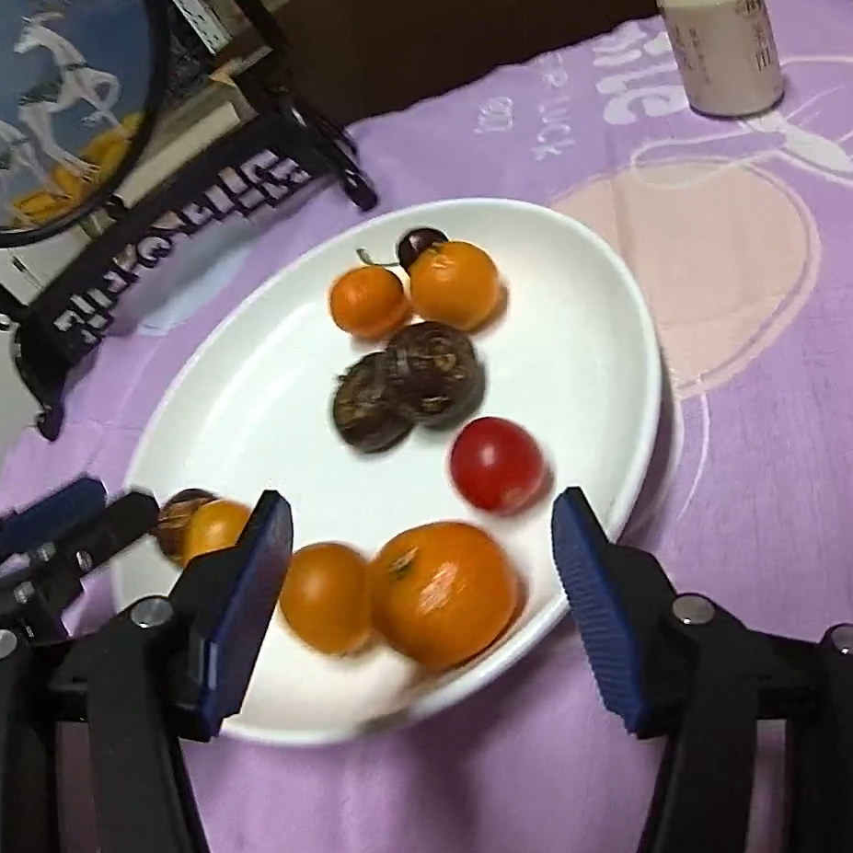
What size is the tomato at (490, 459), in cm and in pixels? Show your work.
Actual size ≈ 3.4 cm
Edges: (461, 430), (535, 504)
Size in the image = √((535 - 461)² + (504 - 430)²) = 105 px
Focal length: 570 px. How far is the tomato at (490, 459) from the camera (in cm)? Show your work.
Depth = focal length · actual size / size in the image = 570 · 3.4 / 105 = 18.5 cm
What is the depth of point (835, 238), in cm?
18.7
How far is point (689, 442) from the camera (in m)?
0.175
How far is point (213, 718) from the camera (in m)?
0.064
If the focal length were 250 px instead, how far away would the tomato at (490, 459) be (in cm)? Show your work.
Depth = focal length · actual size / size in the image = 250 · 3.4 / 105 = 8.1 cm
